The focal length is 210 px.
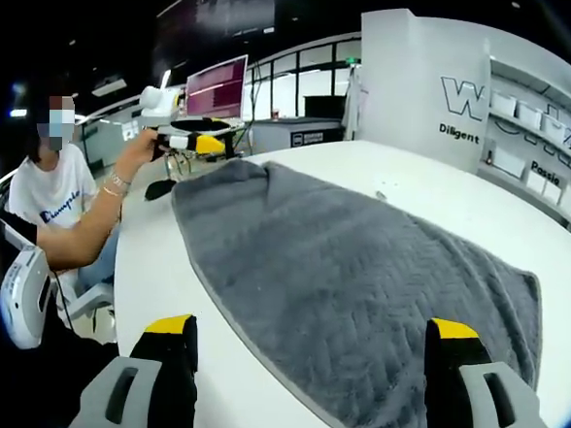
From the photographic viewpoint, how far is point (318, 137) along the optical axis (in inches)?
95.78

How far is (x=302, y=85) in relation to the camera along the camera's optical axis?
3.952 metres

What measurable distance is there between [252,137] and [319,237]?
106.18 inches

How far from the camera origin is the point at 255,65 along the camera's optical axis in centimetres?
465.3

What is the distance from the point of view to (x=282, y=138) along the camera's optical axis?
2312 millimetres

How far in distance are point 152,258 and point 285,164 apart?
1.530 feet

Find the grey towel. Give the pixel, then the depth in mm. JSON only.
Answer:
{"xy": [354, 306], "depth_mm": 175}

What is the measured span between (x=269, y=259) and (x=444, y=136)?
8.723 ft

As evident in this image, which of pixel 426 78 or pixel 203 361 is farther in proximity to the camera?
pixel 426 78

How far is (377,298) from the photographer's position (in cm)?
17.9

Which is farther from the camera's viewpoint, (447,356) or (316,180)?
(316,180)

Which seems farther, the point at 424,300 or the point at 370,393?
the point at 424,300

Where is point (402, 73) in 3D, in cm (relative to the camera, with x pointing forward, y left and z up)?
(181.2, -138.6, 181.3)

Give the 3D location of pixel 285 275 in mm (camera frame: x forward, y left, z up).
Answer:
(219, 0, -67)

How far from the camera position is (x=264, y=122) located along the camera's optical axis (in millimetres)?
2493

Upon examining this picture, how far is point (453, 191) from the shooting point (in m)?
0.437

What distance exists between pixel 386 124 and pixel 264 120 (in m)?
1.631

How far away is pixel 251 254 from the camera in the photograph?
0.250 metres
